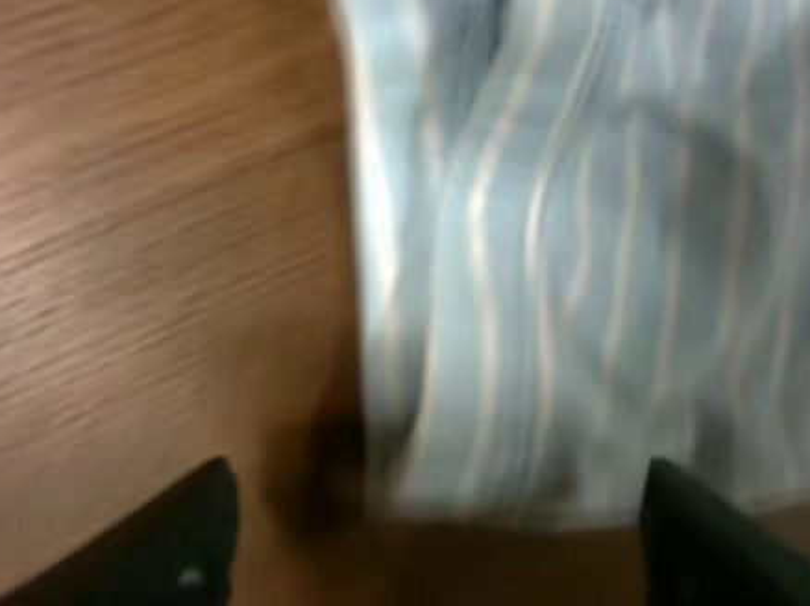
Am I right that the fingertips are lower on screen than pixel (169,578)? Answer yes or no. No.
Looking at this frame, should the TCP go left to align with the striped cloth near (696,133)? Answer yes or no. No.
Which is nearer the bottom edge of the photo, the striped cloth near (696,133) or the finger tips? The finger tips.
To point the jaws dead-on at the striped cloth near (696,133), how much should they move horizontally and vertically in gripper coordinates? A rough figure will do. Right 5 centimeters and up 5 centimeters.
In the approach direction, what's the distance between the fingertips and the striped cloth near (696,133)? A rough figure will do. 4 centimeters.
